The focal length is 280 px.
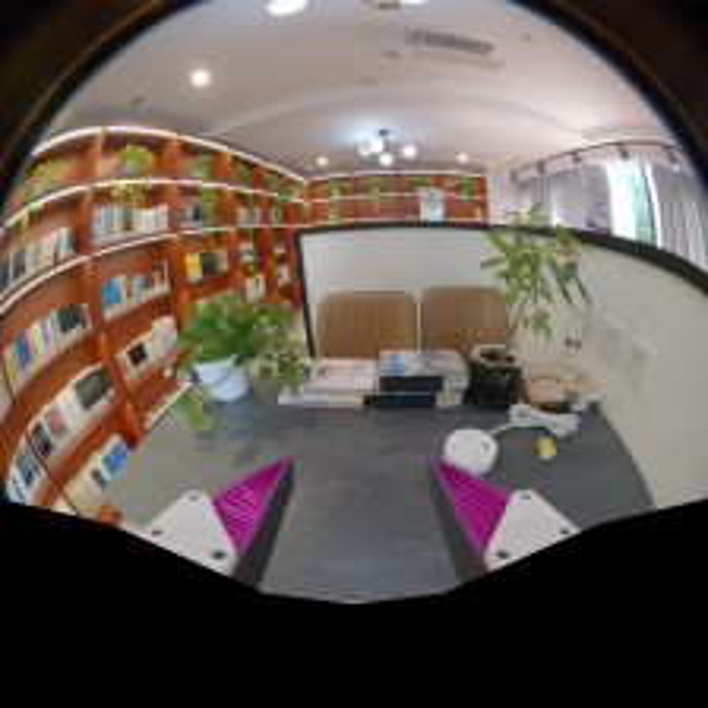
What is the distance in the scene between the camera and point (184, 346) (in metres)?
0.60

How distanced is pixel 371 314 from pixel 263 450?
2.422 ft

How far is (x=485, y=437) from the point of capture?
1.528ft

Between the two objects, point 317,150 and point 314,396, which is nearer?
point 314,396

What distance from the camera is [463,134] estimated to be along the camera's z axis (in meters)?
2.13

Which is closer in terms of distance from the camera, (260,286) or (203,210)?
(203,210)

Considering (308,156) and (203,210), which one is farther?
(308,156)

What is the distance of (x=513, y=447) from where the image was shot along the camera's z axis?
0.46 m

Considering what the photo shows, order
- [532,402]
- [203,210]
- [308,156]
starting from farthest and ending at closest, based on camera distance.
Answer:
[308,156] → [203,210] → [532,402]

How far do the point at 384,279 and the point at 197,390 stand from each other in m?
1.24

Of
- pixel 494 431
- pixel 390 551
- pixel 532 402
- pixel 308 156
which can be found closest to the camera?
pixel 390 551

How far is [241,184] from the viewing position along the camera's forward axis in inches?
95.16

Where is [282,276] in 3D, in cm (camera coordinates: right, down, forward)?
(-102.7, -109.8, 377.4)

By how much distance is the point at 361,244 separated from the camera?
5.091 feet

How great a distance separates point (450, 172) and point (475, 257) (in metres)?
3.66

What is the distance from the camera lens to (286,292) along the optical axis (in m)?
4.03

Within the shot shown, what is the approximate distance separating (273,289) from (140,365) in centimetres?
221.3

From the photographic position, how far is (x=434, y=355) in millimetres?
670

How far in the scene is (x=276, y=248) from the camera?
360.7cm

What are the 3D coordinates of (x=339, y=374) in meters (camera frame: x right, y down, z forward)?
(-0.038, 0.054, 0.699)

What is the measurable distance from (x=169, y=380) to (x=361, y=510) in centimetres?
211.7

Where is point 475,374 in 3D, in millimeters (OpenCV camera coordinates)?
(271, 48, 578)

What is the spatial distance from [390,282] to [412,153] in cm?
195.5
